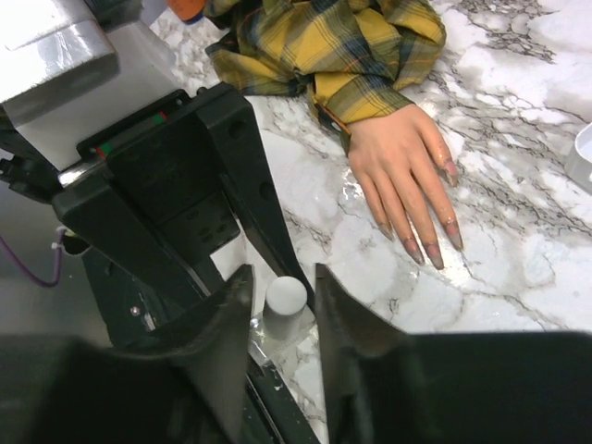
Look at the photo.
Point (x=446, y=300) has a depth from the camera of 30 centimeters.
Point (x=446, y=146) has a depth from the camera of 33 centimeters.
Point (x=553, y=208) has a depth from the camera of 29 centimeters.
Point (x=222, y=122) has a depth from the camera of 14 centimeters.
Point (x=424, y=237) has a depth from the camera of 31 centimeters.
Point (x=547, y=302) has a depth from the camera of 27 centimeters.
